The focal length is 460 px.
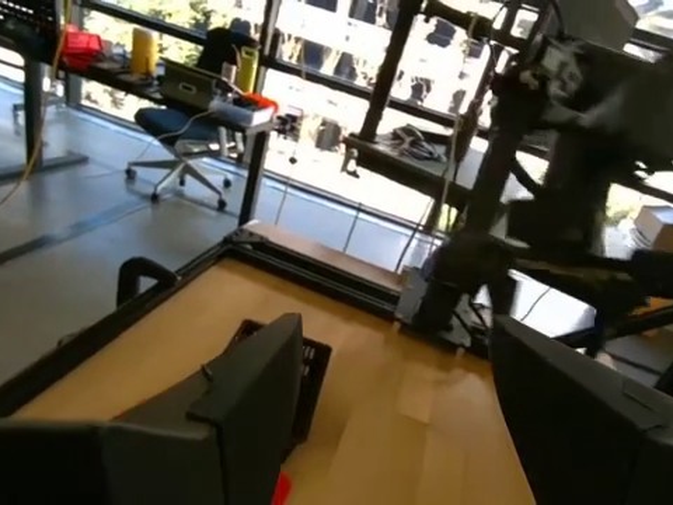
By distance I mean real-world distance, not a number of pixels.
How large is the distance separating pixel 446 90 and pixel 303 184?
1271 mm

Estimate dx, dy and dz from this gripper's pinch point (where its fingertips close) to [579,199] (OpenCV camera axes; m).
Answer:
(0.191, -0.064, 0.265)

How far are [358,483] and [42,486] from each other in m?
0.479

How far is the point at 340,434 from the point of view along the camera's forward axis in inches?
20.14

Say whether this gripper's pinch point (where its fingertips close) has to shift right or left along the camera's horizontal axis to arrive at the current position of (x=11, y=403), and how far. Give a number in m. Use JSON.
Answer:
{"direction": "left", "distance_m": 0.322}

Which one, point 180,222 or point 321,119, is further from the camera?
point 321,119

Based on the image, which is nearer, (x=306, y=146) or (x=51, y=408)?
(x=51, y=408)

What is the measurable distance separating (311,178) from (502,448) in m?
3.132

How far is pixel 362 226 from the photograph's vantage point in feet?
10.786

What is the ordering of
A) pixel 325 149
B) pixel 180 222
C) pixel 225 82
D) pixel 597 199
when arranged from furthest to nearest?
pixel 325 149
pixel 180 222
pixel 225 82
pixel 597 199

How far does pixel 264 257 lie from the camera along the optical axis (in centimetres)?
79.9

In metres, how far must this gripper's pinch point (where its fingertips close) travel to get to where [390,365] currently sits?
0.561

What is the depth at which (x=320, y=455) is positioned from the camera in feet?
1.573

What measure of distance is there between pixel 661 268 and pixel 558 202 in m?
0.092

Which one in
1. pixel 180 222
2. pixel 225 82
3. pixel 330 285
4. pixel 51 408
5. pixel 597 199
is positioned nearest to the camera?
pixel 597 199

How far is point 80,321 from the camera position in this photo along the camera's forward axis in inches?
72.52

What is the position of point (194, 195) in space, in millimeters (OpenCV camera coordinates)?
(-1001, -400, 3233)

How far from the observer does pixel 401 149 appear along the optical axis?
1225 mm

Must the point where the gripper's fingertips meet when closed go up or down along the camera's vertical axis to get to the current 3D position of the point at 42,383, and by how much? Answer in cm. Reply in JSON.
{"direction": "down", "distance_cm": 11.4}

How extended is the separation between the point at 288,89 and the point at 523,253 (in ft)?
10.677

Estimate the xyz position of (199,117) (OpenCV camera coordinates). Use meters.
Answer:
(-0.614, -0.609, 2.061)

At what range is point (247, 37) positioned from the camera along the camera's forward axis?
9.095 ft

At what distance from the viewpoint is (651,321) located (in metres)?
0.625

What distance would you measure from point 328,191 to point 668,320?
9.977ft

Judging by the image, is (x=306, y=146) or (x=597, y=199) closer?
(x=597, y=199)

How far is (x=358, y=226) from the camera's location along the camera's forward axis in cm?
326.5

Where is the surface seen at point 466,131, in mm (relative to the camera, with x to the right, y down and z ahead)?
(357, -334, 1237)
